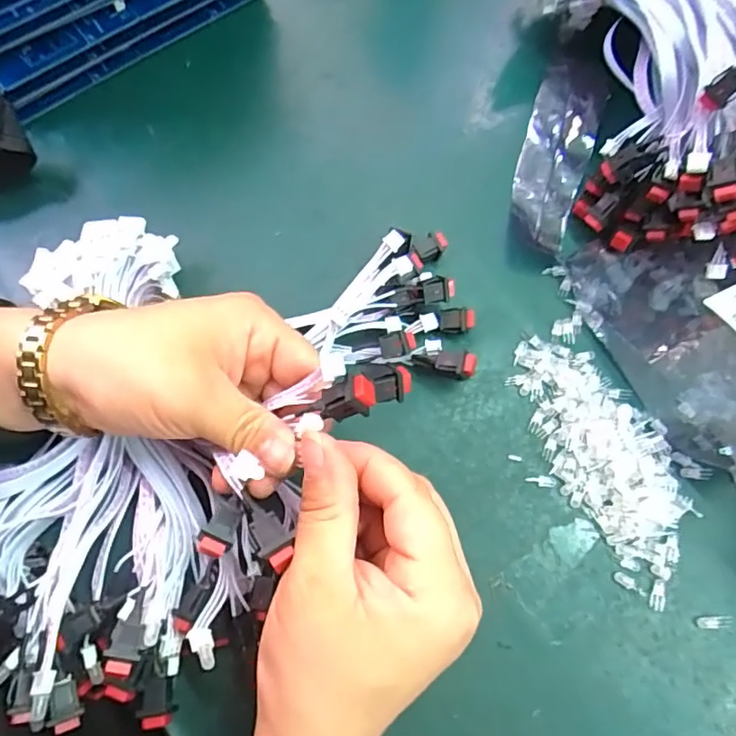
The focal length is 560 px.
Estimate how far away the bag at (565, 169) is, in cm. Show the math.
Edges: (581, 62), (532, 239)
Physical size ≈ 11.6 cm
Size in pixels = √((581 - 532)² + (239 - 62)²) = 184 px
Depth = focal length · physical size / size in pixels = 560 · 11.6 / 184 = 35.3 cm
